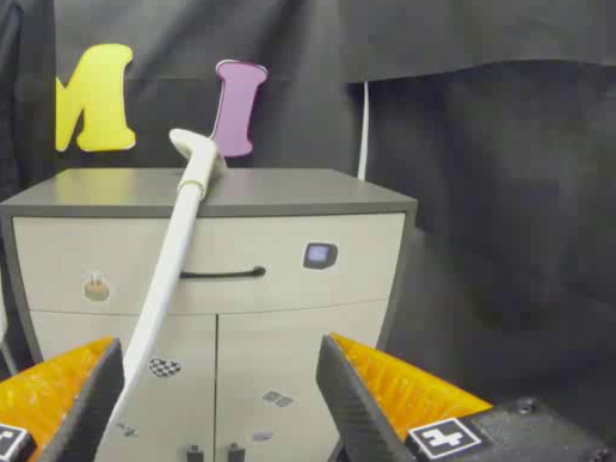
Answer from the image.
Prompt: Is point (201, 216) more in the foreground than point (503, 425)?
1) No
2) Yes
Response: 1) No

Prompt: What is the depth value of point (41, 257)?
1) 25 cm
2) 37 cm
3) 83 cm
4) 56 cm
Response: 2) 37 cm

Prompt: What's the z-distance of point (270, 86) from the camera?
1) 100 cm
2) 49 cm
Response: 1) 100 cm

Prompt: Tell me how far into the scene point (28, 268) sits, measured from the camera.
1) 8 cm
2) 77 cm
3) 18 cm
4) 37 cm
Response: 4) 37 cm

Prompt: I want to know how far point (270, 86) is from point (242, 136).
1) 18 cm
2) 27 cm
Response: 1) 18 cm

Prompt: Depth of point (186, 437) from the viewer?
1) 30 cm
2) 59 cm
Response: 2) 59 cm

